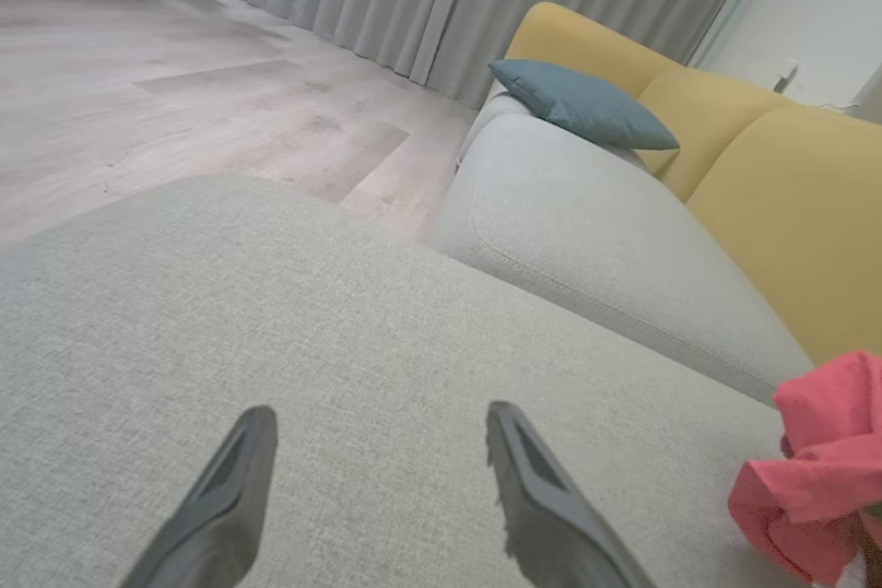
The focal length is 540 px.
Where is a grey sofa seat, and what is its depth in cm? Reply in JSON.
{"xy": [555, 215], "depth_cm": 72.0}
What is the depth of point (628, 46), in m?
2.43
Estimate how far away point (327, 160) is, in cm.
163.7
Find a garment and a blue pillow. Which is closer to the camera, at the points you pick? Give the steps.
Garment: pixel (875, 447), depth ≈ 23.4 cm
Blue pillow: pixel (569, 97), depth ≈ 152.1 cm
Depths: 23.4 < 152.1
Answer: garment
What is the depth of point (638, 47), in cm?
244.9
